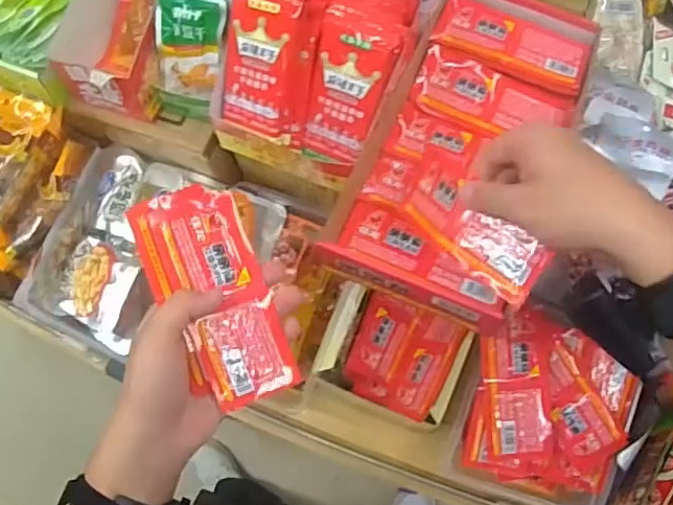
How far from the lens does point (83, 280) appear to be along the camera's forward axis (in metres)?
0.579

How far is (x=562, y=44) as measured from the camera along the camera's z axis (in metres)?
0.550

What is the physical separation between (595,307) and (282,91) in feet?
0.961

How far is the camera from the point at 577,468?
0.543m

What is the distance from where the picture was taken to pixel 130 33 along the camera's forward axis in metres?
0.616

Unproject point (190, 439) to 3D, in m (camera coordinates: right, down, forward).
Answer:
(-0.096, 0.121, 0.399)

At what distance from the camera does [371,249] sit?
51.8 cm

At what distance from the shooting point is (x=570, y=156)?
14.17 inches

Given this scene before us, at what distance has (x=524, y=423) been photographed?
55.1 cm

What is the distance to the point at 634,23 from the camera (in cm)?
68.1

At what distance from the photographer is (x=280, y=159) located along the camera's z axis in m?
0.554

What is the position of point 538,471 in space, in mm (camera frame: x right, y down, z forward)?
(187, 203, 550)

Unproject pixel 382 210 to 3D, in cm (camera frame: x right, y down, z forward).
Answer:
(3.8, -3.4, 52.5)
